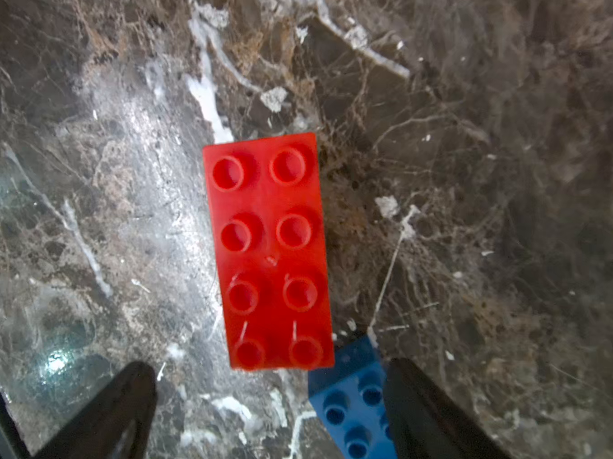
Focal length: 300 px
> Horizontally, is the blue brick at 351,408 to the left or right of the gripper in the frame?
Right
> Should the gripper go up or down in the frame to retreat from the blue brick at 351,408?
Up
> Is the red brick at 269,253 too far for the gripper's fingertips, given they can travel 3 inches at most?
No
